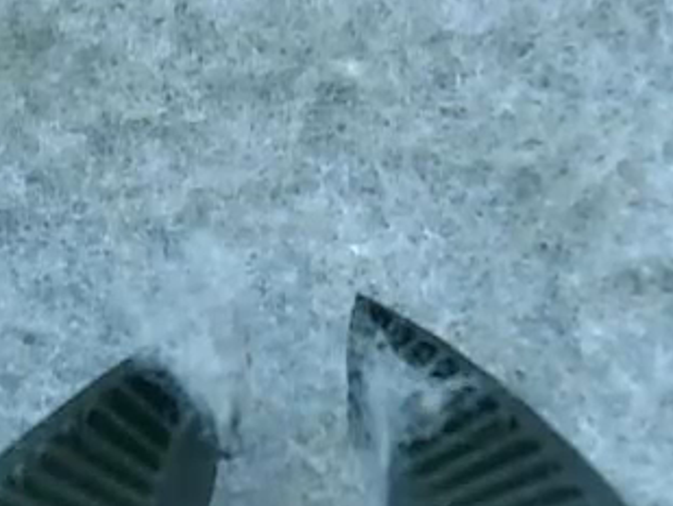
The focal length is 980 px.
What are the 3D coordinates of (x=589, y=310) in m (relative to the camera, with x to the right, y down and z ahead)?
(0.034, 0.008, 0.135)

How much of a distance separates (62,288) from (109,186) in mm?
16

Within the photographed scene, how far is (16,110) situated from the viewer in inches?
5.34

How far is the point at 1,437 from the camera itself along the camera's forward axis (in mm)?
136

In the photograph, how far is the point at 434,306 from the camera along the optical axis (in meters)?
0.135

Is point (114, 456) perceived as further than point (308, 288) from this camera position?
No

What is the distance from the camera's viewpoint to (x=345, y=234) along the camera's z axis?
135 mm

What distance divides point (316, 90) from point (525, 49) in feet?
0.095

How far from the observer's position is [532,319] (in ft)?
0.442

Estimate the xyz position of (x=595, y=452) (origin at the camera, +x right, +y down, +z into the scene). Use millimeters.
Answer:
(34, 26, 135)

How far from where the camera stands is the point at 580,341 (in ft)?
0.441

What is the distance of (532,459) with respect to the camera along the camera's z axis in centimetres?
10.5

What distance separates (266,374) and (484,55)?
0.053 metres

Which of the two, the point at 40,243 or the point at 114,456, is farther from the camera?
the point at 40,243

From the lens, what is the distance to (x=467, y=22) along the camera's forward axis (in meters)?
0.135

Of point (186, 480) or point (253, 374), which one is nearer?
point (186, 480)

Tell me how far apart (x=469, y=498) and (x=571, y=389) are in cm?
3.9

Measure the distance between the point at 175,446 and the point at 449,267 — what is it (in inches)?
1.83

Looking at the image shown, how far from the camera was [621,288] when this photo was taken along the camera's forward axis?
0.134m

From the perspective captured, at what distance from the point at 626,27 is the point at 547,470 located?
64mm

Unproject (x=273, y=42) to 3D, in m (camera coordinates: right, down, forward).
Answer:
(-0.009, -0.029, 0.135)
